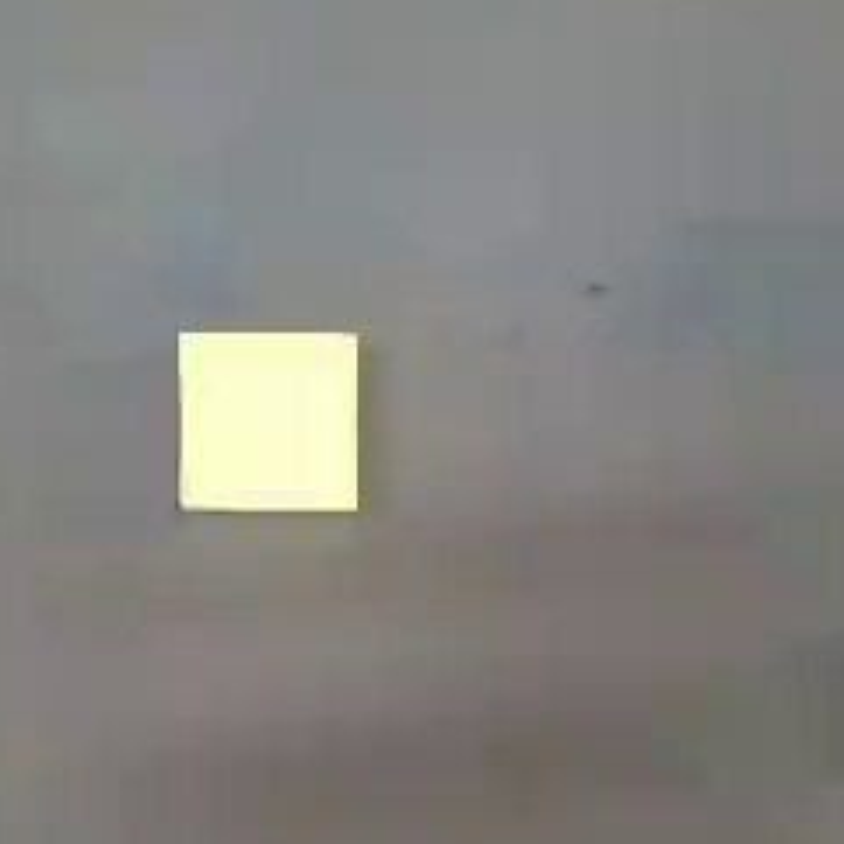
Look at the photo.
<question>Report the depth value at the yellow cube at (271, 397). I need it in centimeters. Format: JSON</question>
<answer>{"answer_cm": 46.5}</answer>
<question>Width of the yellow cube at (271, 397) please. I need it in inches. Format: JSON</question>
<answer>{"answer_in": 2.3}</answer>
